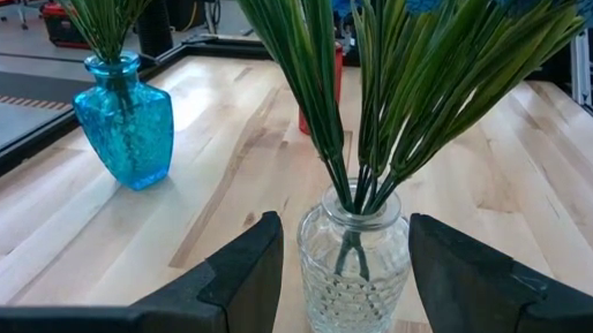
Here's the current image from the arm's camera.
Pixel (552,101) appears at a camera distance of 59.2 cm.
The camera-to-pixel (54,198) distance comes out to 37.5 cm.
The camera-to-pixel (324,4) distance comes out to 11.8 cm.
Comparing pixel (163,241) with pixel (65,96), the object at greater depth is pixel (65,96).
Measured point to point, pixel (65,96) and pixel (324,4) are 308.2 cm apart.
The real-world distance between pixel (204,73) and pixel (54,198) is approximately 37.8 cm.
